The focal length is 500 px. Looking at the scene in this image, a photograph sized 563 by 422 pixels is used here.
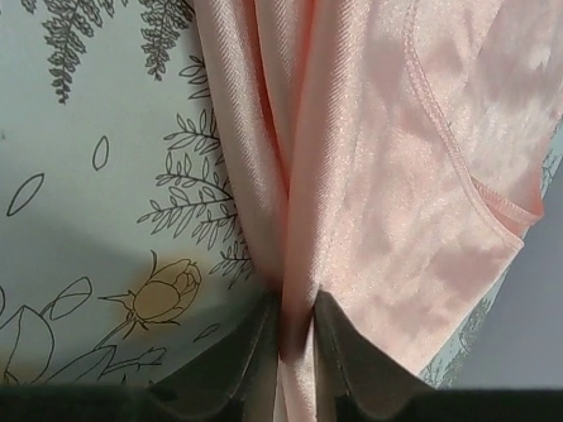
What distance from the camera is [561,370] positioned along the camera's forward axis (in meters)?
0.386

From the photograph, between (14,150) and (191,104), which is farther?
(191,104)

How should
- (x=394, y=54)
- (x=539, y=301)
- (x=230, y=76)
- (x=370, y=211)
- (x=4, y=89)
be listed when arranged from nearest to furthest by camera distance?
(x=4, y=89) < (x=230, y=76) < (x=394, y=54) < (x=370, y=211) < (x=539, y=301)

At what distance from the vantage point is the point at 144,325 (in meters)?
0.116

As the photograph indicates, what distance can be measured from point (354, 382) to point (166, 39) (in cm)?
7.2

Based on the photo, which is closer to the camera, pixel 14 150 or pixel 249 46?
pixel 14 150

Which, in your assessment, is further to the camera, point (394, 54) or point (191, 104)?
point (394, 54)

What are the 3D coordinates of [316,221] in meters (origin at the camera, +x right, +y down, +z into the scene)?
(0.009, 0.003, 0.123)

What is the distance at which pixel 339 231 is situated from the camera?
15.8cm

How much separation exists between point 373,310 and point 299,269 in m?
0.083

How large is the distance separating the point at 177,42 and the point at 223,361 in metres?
0.062

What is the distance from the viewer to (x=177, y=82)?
0.102 metres

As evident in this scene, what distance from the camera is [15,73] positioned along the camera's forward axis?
0.079 metres

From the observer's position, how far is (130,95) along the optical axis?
95 millimetres

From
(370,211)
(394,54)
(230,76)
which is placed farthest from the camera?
(370,211)

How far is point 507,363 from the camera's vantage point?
0.404 metres

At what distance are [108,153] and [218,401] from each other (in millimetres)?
52

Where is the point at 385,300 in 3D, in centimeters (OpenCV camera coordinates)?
(4.4, 3.8, 20.8)

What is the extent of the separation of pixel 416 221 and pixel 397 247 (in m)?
0.015

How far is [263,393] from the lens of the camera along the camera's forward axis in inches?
3.69

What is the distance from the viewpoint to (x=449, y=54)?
182 millimetres

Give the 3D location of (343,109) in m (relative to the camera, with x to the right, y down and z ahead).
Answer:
(0.014, -0.023, 0.112)
